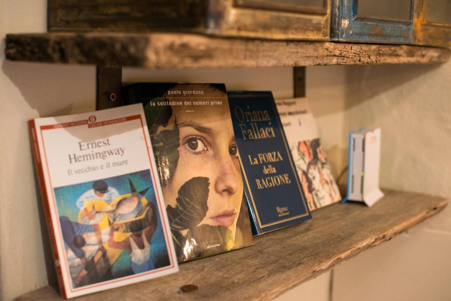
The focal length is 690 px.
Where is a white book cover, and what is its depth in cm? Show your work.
Position in the image: (308, 152)
Opposite edges: (290, 99), (326, 204)
Span in the image = √((326 - 290)² + (204 - 99)²) = 111 px
Physical span ≈ 17.4 cm
Distance from the camera = focal length · physical span / span in the image = 690 · 17.4 / 111 = 108.2 cm
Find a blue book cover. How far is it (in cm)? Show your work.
Position in the image: (266, 163)
Opposite edges: (247, 91), (283, 226)
Span in the image = √((283 - 247)² + (226 - 91)²) = 140 px
Physical span ≈ 19.6 cm
Distance from the camera = focal length · physical span / span in the image = 690 · 19.6 / 140 = 96.6 cm
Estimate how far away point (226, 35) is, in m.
0.710
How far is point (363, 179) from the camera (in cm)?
109.8
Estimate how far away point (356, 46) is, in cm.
87.8
